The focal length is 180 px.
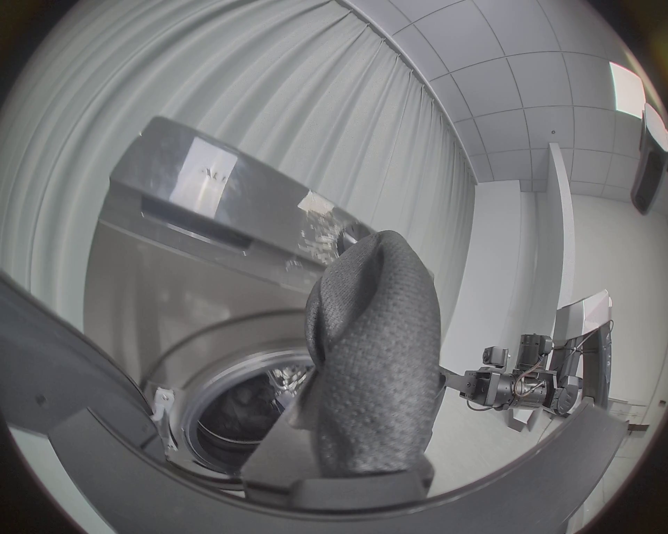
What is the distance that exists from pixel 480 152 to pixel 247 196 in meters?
3.103

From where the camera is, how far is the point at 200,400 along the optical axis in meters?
0.166

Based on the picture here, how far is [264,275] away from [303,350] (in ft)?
0.424

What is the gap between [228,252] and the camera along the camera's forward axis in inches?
6.71

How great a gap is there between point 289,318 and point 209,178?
0.191m

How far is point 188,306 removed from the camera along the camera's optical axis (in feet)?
0.507

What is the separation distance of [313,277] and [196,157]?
191 mm

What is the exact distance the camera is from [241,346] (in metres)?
0.200

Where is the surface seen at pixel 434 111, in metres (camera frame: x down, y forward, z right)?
(-1.718, 1.444, 1.107)

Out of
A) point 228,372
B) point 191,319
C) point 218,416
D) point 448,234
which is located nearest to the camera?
point 191,319

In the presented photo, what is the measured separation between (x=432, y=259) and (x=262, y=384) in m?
1.555

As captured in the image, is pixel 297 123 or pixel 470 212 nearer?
pixel 297 123

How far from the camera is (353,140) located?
2.852 feet

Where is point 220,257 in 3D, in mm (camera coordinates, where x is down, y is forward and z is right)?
(-9, 167, -117)

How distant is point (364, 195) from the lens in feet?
3.099

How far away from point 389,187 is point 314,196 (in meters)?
1.006

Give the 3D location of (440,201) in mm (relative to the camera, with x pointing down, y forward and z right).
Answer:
(-620, 1520, 1025)

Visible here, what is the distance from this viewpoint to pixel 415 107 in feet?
3.997

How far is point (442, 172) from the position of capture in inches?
60.17

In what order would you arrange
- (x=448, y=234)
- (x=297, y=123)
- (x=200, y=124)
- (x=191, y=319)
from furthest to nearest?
(x=448, y=234)
(x=297, y=123)
(x=200, y=124)
(x=191, y=319)

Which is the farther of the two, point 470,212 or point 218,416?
point 470,212

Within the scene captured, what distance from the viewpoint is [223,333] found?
0.185 metres

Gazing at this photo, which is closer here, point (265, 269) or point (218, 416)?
point (265, 269)
